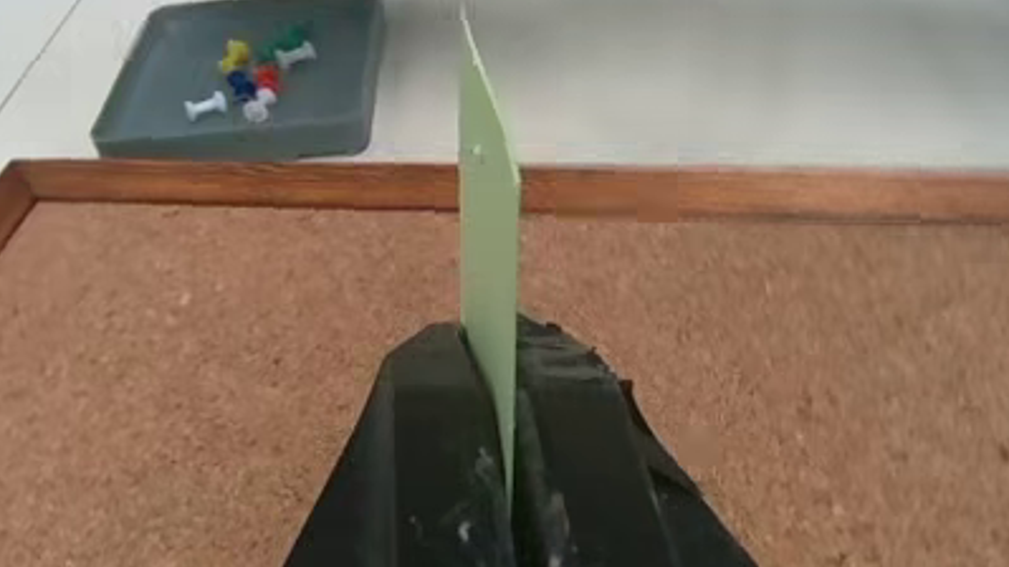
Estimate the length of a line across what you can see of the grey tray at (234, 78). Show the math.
Real size ≈ 9.3 cm
Endpoints: (113, 89), (378, 67)
Size in the image = √((378 − 113)² + (89 − 67)²) = 266 px
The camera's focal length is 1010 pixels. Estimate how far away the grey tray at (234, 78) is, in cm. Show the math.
Depth = focal length × real size ÷ size in the image = 1010 × 9.3 ÷ 266 = 35.3 cm
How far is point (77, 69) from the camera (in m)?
0.382
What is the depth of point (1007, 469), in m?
0.182
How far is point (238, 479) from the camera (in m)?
0.209
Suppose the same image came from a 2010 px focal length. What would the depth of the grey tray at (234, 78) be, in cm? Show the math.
Depth = focal length × real size ÷ size in the image = 2010 × 9.3 ÷ 266 = 70.3 cm
